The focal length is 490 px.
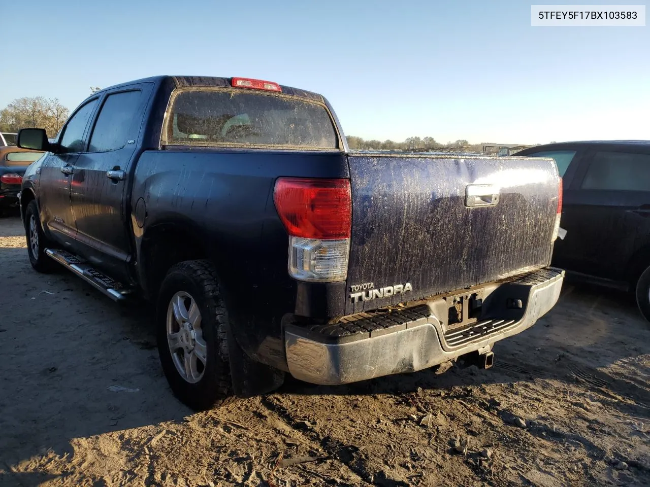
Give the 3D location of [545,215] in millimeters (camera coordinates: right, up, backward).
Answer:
(1400, 179, -3111)

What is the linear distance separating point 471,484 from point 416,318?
2.67ft

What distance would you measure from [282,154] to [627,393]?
2801 mm

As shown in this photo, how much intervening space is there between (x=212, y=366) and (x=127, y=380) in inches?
40.1

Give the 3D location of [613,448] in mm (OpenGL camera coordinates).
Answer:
(1530, -1088, -2604)

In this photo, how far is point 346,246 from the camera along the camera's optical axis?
2.12 m

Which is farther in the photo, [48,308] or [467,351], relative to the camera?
[48,308]

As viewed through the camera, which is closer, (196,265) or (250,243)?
(250,243)

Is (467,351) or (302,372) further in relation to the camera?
(467,351)

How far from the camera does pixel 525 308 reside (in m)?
2.87

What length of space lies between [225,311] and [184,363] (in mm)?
663

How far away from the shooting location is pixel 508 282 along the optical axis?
2.96m

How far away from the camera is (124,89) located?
400cm

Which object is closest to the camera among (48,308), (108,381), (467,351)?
(467,351)

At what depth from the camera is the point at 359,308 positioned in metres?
2.21

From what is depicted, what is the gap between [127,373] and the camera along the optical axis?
11.0ft

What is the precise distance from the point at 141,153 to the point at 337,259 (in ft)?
6.22

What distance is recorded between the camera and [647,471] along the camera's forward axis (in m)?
2.41

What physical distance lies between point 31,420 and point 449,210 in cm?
258

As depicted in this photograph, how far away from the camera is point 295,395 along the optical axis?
3.11 m

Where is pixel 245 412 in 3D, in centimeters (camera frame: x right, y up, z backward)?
(-47, -100, -291)

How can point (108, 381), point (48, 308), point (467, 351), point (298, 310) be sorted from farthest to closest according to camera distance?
point (48, 308) > point (108, 381) > point (467, 351) > point (298, 310)

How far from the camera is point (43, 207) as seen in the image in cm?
545
